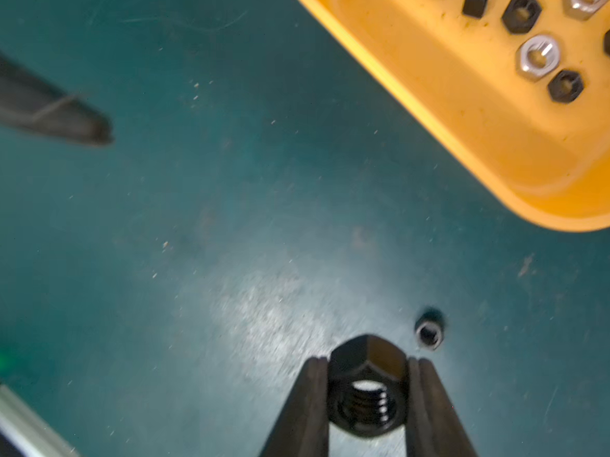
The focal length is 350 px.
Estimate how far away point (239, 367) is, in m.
0.259
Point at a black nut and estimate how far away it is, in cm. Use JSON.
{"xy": [368, 365], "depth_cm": 8.3}
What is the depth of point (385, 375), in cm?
8.4
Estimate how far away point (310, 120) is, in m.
0.261
